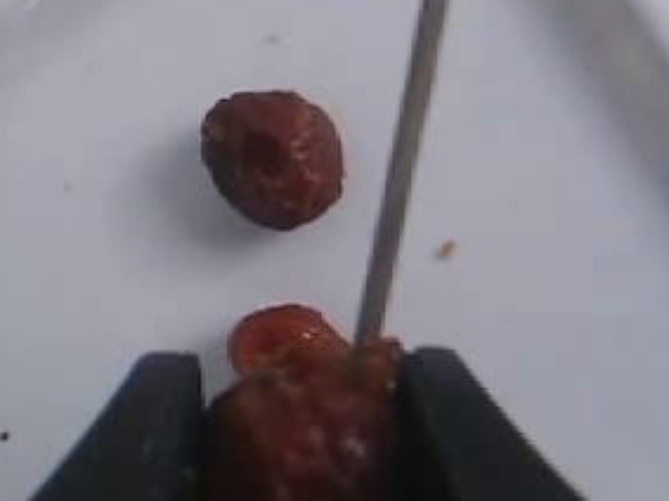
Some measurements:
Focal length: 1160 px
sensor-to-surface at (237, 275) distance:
226 mm
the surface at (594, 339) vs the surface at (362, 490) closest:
the surface at (362, 490)
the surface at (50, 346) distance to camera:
239 mm
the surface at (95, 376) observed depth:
237 mm
